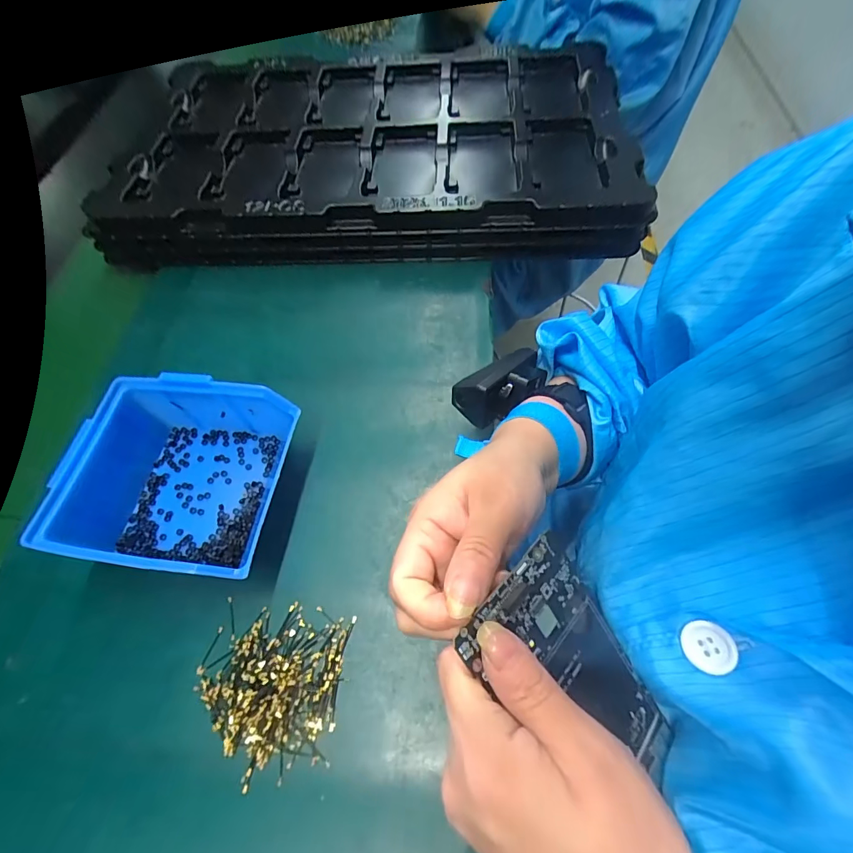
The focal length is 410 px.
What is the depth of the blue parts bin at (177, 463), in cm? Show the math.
Edge pixels: (20, 542), (299, 411)
Physical span ≈ 21.9 cm
Span in the image = √((299 - 20)² + (542 - 411)²) = 308 px
Distance = focal length × physical span / span in the image = 410 × 21.9 / 308 = 29.2 cm
